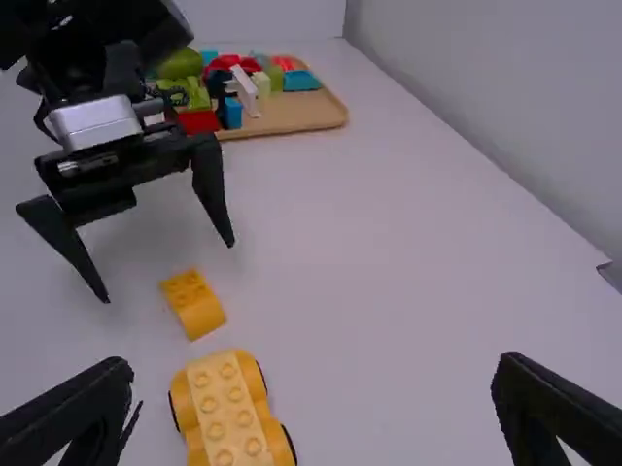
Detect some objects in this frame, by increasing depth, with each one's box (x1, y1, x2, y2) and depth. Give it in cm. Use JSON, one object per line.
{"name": "yellow toy car base", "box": [169, 350, 297, 466], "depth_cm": 22.2}
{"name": "yellow toy block", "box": [160, 269, 226, 341], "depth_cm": 29.1}
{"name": "blue toy block", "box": [225, 97, 243, 129], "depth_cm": 49.9}
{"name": "white toy block", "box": [226, 65, 261, 118], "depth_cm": 53.1}
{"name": "green toy block", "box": [156, 76, 212, 111], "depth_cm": 53.5}
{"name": "wooden tray", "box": [216, 56, 349, 141], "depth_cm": 56.4}
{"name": "green toy block", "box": [251, 71, 271, 100], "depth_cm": 57.4}
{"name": "green toy block", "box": [264, 65, 284, 92], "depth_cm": 60.4}
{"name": "red toy block", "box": [240, 57, 262, 75], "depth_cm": 61.2}
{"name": "red toy block", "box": [203, 54, 241, 78], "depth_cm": 61.4}
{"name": "blue toy block", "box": [284, 70, 322, 91], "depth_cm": 61.7}
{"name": "blue toy block", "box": [200, 50, 219, 67], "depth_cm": 63.5}
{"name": "blue toy block", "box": [249, 50, 273, 71], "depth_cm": 67.6}
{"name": "red toy block", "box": [272, 56, 296, 72], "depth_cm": 68.1}

